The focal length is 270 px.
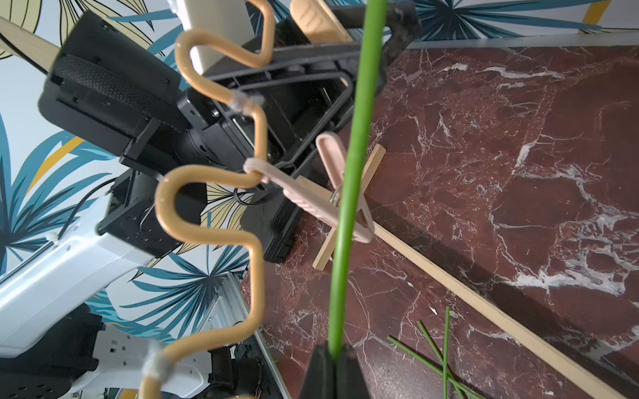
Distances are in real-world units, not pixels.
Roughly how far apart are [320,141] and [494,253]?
1.104ft

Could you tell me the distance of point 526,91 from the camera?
0.398 meters

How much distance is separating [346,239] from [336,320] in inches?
1.03

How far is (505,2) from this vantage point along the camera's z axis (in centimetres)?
41.7

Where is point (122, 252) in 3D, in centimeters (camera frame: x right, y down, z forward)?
(-17.1, 4.3, 24.2)

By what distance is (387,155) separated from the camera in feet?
1.799

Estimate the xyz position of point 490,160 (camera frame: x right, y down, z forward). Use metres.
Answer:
(0.263, -0.056, 0.401)

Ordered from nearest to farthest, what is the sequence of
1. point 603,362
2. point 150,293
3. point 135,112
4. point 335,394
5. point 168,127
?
1. point 335,394
2. point 135,112
3. point 168,127
4. point 603,362
5. point 150,293

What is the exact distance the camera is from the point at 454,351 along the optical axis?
35.2 centimetres

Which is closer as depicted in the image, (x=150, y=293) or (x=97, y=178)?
(x=97, y=178)

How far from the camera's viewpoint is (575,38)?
38.3 cm

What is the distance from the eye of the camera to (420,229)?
17.44 inches

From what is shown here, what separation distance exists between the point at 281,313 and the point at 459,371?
0.383 m

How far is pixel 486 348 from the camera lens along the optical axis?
1.073 ft

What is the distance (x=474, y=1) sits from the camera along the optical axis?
1.474 ft

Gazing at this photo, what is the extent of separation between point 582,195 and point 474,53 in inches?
11.87

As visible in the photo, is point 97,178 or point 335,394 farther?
point 97,178
